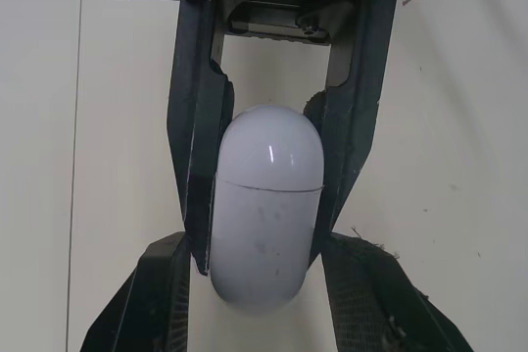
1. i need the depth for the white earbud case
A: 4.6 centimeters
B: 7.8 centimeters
B
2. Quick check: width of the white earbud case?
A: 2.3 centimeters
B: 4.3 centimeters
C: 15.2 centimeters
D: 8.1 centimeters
A
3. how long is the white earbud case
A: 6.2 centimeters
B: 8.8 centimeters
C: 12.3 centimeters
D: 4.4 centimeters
D
